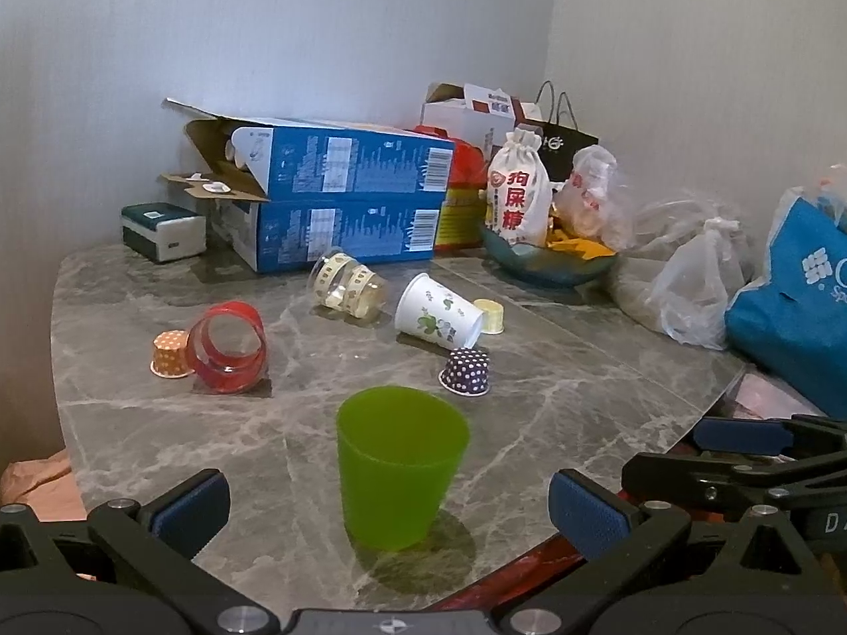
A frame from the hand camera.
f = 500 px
If the white printed paper cup at pixel [430, 313] and the green plastic cup at pixel [400, 441] were slid sideways until both sat on one line of sight from the camera, which would block the view of the other, the white printed paper cup at pixel [430, 313] or the green plastic cup at pixel [400, 441]?
Answer: The green plastic cup.
Reading the image line by line, starting at the top like a page of text, which of the white printed paper cup at pixel [430, 313] or the green plastic cup at pixel [400, 441] comes earlier?
Answer: The white printed paper cup.
Sweeping a ruler's edge bottom-to-top across the picture, which object does it meet first, the white printed paper cup at pixel [430, 313] or the green plastic cup at pixel [400, 441]?
Answer: The green plastic cup.
